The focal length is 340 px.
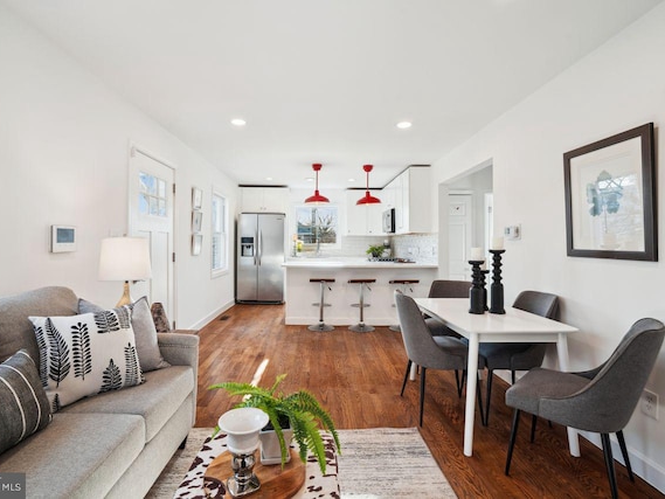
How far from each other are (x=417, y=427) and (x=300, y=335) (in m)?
2.41

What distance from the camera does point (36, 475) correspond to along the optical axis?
1000 millimetres

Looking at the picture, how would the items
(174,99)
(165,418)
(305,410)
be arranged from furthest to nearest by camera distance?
(174,99) > (165,418) > (305,410)

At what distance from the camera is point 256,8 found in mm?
1776

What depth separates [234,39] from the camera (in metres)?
2.03

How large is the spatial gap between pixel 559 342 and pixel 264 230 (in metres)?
5.53

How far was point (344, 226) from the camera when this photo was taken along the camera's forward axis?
293 inches

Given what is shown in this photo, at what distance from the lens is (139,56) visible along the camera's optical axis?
86.7 inches

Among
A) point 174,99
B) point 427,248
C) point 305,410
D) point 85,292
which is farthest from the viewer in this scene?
point 427,248

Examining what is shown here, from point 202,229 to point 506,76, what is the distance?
13.3ft

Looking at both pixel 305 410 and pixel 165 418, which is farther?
pixel 165 418

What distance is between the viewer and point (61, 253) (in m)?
2.13

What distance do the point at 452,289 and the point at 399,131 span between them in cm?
177

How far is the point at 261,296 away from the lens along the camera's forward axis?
22.1 feet

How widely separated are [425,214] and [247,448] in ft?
15.3

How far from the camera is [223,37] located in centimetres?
201

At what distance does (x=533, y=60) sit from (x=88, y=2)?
267cm

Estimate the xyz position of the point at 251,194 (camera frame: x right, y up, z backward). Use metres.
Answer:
(-1.70, 1.16, -7.05)

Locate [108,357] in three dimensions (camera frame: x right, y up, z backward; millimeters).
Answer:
(-1067, -510, -1567)

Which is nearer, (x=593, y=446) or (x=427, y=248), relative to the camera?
(x=593, y=446)

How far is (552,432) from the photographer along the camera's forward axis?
2.29 m

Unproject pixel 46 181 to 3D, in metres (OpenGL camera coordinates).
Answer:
(-1.75, 0.42, -2.00)

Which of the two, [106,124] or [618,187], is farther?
[106,124]
